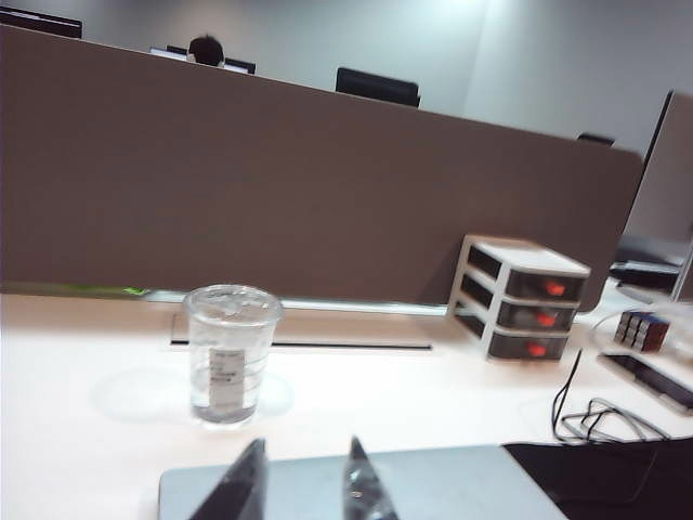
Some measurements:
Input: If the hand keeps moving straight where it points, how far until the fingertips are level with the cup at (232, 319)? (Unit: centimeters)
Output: Around 29.7 cm
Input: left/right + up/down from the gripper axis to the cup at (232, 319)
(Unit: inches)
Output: Left 4.1 in; down 7.1 in
